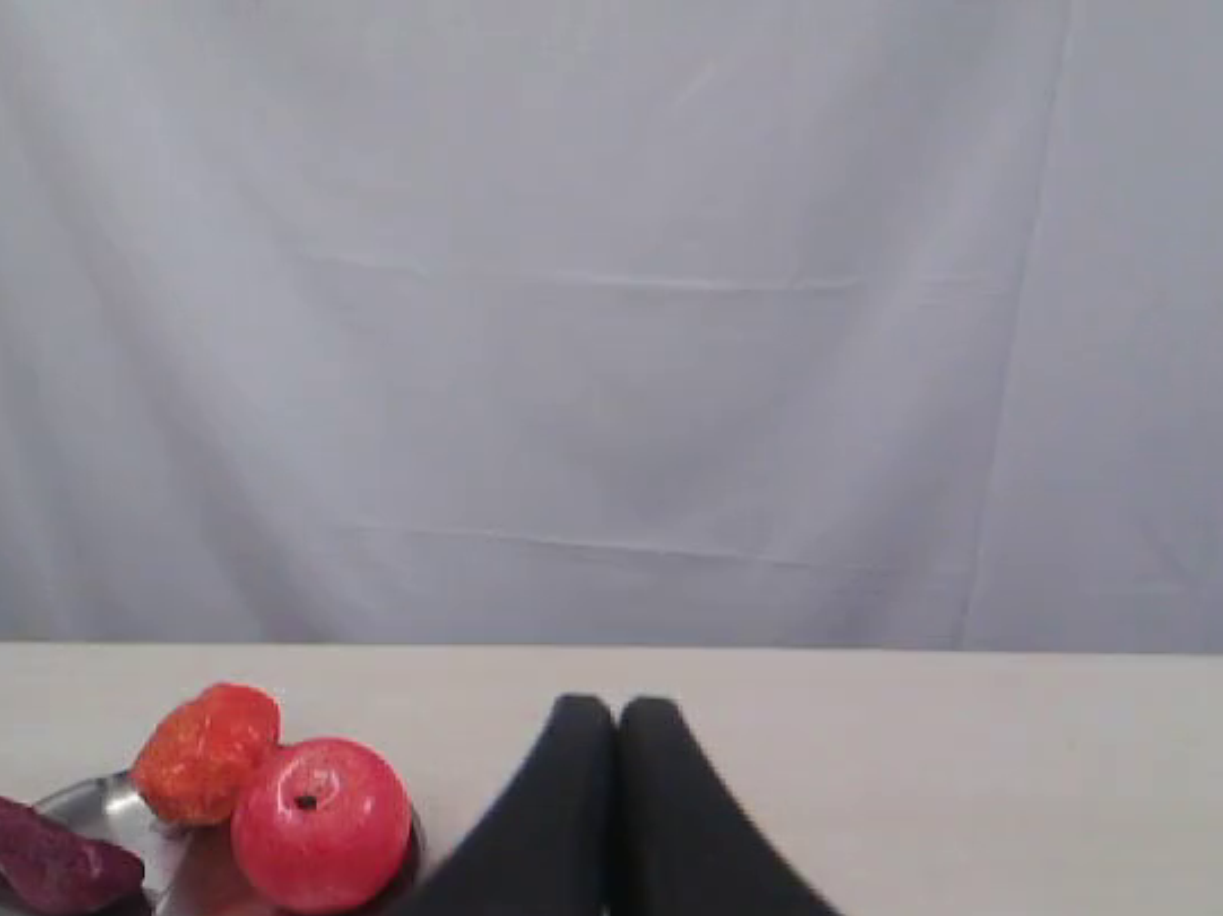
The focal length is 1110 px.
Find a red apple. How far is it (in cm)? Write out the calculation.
Pixel: (324, 808)
Edges: (261, 765), (383, 886)
Size in pixels = sqrt((383 - 261)^2 + (886 - 765)^2) = 172 px
Actual size ≈ 8.1 cm
Depth = focal length * actual size / size in pixels = 1110 * 8.1 / 172 = 52.3 cm
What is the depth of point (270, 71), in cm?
93.7
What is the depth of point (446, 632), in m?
1.22
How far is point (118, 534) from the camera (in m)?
1.15
